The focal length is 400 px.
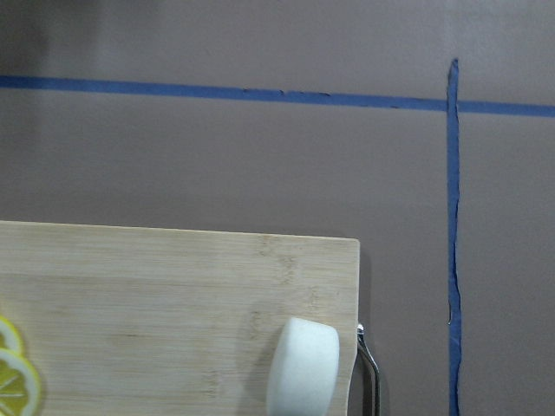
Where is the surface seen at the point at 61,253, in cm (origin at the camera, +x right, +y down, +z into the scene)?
(-14.7, 2.9, 27.3)

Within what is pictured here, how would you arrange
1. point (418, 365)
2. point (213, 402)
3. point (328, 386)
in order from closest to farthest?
point (328, 386), point (213, 402), point (418, 365)

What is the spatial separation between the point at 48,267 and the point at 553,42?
16.75 inches

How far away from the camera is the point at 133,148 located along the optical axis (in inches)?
11.84

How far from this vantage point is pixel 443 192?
0.310 metres

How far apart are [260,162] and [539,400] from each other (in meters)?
0.271

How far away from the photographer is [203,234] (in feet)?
0.918

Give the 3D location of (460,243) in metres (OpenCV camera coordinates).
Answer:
(0.138, 0.025, 0.306)

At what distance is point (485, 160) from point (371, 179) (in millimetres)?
92

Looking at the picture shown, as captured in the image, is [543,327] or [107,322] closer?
[107,322]

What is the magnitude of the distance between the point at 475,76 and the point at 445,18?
0.054 metres

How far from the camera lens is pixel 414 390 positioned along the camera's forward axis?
0.290 m

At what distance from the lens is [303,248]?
0.925 ft

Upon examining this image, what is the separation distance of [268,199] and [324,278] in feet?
0.234

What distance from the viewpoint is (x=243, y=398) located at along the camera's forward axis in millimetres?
268

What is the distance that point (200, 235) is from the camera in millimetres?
280

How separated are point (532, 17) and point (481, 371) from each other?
0.287 meters

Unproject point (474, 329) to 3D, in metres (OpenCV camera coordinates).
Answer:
(0.146, 0.089, 0.299)

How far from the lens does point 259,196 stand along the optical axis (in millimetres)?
301

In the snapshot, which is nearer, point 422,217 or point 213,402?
point 213,402

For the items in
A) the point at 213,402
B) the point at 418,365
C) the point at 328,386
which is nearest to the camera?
the point at 328,386

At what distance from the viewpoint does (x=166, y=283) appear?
0.899ft
